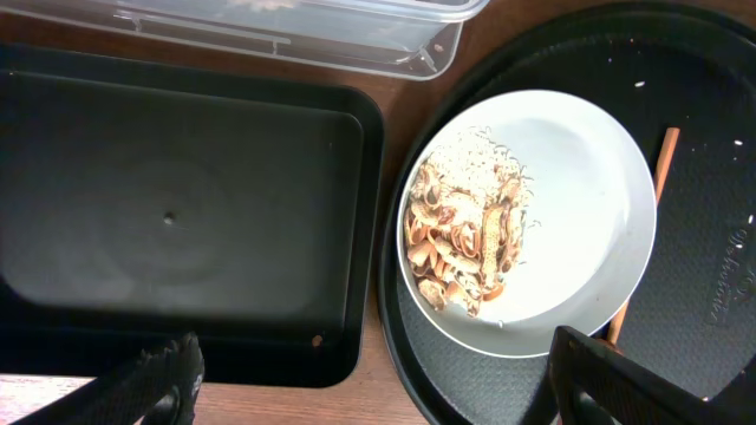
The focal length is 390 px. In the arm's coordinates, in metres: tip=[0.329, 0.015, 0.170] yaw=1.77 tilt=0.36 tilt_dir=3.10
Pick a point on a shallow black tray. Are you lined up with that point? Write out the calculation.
Shallow black tray: pixel (177, 213)
Spot straight below the gripper: (354, 235)
Offset right in the image ≈ -0.118 m
Offset up in the image ≈ 0.016 m
Image right, in the arm's axes = (cos(yaw), sin(yaw)) = (cos(1.77), sin(1.77)) = (-0.198, 0.980)
Image up, in the arm's axes = (-sin(yaw), cos(yaw)) = (-0.980, -0.198)
Move = offset right × image right + offset up × image up = -0.118 × (-0.198, 0.980) + 0.016 × (-0.980, -0.198) = (0.008, -0.119) m
New position = tip + move = (0.329, 0.015) + (0.008, -0.119) = (0.337, -0.104) m
Distance to move = √(0.008² + (-0.119)²) = 0.119 m
Lined up (within 0.02 m)? 0.119 ≥ 0.02, so no
